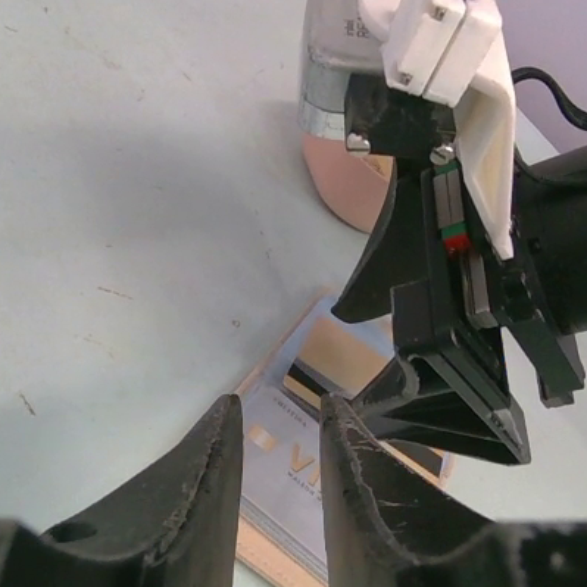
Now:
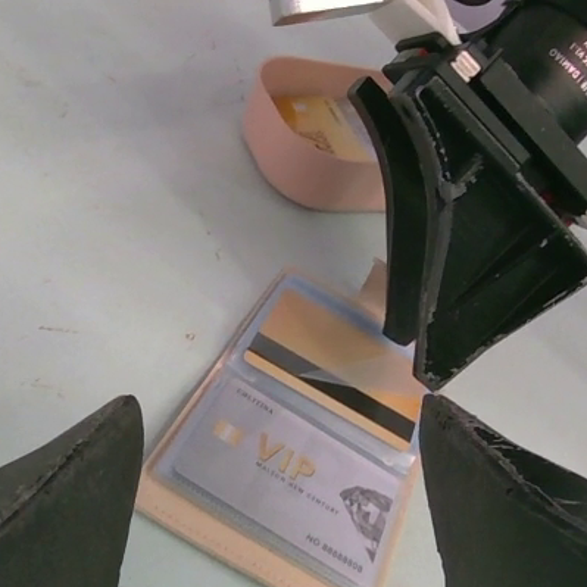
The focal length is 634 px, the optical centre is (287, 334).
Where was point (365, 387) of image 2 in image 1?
hidden
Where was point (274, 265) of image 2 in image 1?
[318, 274]
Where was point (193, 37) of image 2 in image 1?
[264, 54]
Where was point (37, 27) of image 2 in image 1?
[124, 16]
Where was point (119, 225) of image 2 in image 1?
[180, 209]
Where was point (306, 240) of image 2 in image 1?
[349, 257]
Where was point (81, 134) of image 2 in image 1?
[154, 120]
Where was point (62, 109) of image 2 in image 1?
[139, 94]
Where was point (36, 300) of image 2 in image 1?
[96, 262]
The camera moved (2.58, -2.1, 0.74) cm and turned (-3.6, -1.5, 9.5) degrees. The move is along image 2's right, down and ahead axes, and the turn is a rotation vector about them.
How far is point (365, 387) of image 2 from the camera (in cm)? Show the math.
In image 1: hidden, so can't triangulate
Depth ~ 30.2 cm
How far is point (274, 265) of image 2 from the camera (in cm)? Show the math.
In image 1: (318, 274)
Lens distortion: small
With the camera's turn undone = (318, 274) rotated by (3.6, 1.5, -9.5) degrees = (321, 228)
Shift in x = 321 - 274 = 47 px
Pixels from centre = 321 - 287 = 34 px
Depth = (focal length * move right - pixels from centre * move ahead) / shift = (634 * 2.58 - 34 * 0.74) / 47 = (1635.72 - 25.16) / 47 = 1610.56 / 47 = 34.3 cm
